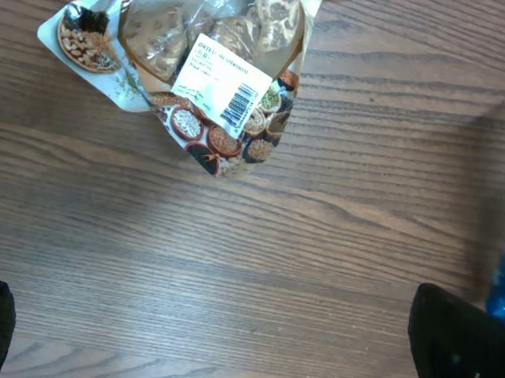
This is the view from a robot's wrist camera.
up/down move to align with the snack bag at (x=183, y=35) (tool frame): 4.9cm up
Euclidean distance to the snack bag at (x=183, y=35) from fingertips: 14.8cm
